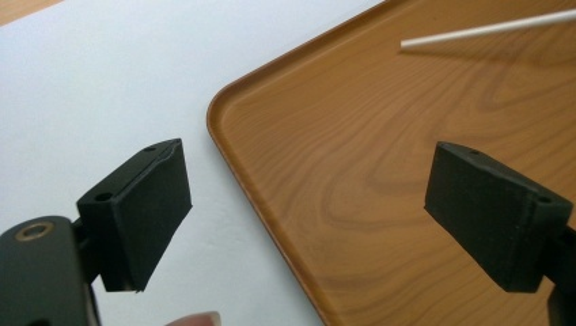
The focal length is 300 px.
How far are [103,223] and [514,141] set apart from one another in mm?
243

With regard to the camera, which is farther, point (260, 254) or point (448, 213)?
point (260, 254)

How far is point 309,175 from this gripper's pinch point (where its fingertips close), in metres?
0.095

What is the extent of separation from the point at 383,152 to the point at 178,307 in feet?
0.551

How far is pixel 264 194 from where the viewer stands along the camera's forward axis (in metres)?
0.203

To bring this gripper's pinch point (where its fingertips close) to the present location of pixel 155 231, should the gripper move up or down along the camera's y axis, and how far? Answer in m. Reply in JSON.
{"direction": "down", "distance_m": 0.017}

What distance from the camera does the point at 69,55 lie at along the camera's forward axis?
28.2cm

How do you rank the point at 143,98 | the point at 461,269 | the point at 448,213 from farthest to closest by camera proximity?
the point at 143,98 > the point at 461,269 > the point at 448,213

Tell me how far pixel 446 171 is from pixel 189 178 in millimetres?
174

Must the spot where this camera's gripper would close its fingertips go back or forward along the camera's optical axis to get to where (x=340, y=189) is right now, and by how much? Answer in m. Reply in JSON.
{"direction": "forward", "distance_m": 0.088}

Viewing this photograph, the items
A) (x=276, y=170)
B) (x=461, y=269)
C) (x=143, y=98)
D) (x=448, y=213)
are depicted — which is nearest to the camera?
(x=448, y=213)

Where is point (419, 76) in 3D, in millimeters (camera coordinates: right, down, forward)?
(104, -69, 234)

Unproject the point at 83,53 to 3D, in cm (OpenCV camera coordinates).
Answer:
(-19.7, -10.6, 28.2)

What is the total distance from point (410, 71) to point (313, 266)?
170 millimetres

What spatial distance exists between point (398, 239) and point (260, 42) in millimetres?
202

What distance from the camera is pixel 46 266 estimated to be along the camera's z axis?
5.5 centimetres

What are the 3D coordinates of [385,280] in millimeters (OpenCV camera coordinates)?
(58, 70, 174)

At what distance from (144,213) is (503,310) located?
192 mm

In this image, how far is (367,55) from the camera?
248 mm

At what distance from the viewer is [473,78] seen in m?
0.229

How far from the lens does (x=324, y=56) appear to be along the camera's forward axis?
0.251 metres

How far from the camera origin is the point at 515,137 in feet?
0.671

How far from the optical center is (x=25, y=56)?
286 millimetres

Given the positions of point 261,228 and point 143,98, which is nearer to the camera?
point 261,228

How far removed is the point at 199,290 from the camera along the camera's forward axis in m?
0.183

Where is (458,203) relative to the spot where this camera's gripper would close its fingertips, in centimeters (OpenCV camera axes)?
(4.2, 1.0, -2.3)
